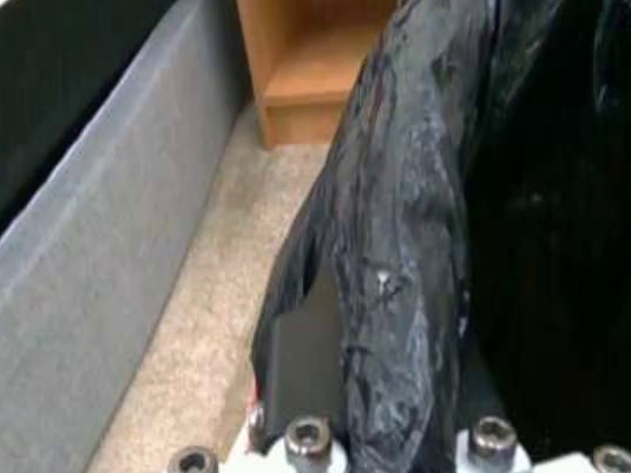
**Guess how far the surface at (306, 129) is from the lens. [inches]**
About 35.4 in.

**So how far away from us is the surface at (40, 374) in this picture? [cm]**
I'd say 50.5 cm.

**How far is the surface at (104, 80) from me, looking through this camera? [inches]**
It's 26.2 in away.

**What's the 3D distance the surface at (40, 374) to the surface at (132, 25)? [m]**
Around 0.361 m, point to point.

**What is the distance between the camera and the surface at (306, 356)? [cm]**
The surface at (306, 356) sits about 11.0 cm away.

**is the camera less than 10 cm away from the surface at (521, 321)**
No.

